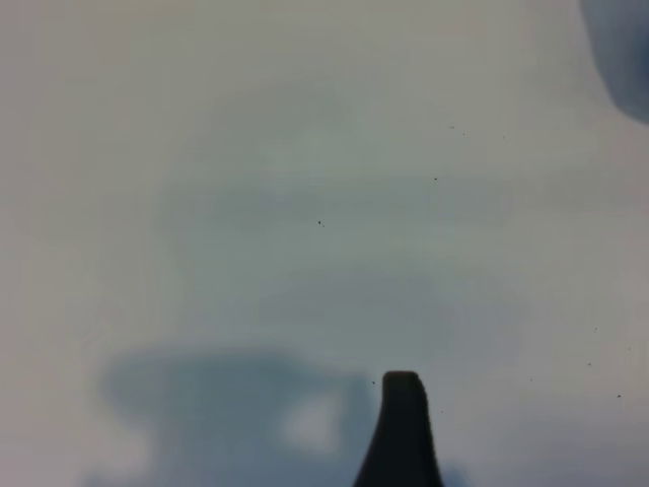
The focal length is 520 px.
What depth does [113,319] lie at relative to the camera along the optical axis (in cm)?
22.6

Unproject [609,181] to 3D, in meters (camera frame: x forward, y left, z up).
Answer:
(0.247, -0.130, 0.023)

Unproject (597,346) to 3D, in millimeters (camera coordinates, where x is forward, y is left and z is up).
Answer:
(210, -106, -46)

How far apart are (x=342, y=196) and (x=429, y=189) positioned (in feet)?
0.14

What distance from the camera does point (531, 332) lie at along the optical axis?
21.4cm

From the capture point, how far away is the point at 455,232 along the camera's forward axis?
238 millimetres

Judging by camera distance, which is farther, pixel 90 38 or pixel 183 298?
pixel 90 38

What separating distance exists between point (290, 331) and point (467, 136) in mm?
132

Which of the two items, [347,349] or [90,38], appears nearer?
[347,349]

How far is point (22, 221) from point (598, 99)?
11.50 inches

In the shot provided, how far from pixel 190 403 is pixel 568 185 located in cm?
19.3

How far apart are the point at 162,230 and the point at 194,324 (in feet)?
0.17

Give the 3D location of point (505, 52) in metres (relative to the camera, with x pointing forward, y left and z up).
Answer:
(0.291, -0.096, 0.098)

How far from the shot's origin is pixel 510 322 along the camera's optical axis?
21.6 centimetres

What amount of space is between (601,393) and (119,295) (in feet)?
0.66

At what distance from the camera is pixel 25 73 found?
0.30 meters

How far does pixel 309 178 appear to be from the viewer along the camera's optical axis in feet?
0.84

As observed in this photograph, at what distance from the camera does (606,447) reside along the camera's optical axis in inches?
7.58

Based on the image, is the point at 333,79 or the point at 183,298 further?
the point at 333,79

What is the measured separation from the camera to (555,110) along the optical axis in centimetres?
26.9

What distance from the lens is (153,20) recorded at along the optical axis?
1.044 feet
